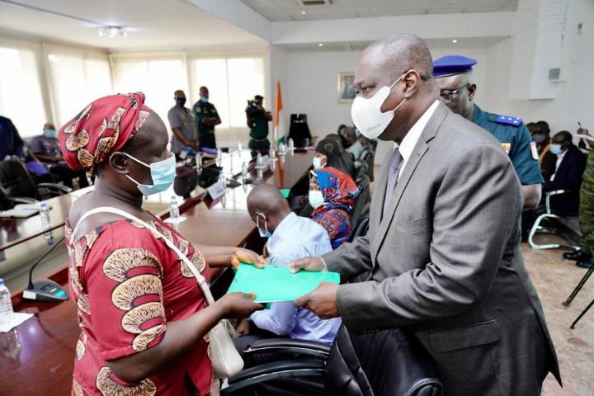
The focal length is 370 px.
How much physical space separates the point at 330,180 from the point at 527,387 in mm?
1854

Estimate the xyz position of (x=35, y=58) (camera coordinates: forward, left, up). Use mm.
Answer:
(7340, 5171, 2761)

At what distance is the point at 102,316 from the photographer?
0.76m

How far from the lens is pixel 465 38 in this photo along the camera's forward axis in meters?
7.46

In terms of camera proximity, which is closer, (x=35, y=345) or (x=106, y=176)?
(x=106, y=176)

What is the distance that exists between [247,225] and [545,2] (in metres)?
5.63

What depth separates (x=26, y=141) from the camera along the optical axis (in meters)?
7.18

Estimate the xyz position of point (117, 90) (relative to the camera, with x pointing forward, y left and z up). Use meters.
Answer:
(9.72, 4.69, 2.81)

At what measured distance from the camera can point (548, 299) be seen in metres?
3.02

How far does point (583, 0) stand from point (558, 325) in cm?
423

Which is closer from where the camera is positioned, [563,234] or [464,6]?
[563,234]

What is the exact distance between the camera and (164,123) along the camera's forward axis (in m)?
0.97

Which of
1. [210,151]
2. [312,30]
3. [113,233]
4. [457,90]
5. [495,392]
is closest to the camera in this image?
[113,233]

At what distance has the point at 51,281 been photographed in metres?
1.62

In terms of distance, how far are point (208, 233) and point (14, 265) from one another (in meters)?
1.07

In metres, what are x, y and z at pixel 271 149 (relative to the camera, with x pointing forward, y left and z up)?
(5.70, 0.40, 0.74)

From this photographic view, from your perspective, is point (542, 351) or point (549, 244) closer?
point (542, 351)

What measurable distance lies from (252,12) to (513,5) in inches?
186

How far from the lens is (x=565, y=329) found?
262cm

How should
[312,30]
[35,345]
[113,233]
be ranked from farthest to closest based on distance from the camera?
[312,30] > [35,345] > [113,233]

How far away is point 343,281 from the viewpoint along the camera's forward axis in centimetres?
138

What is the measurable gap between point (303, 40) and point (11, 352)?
790 cm

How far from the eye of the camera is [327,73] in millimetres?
9406
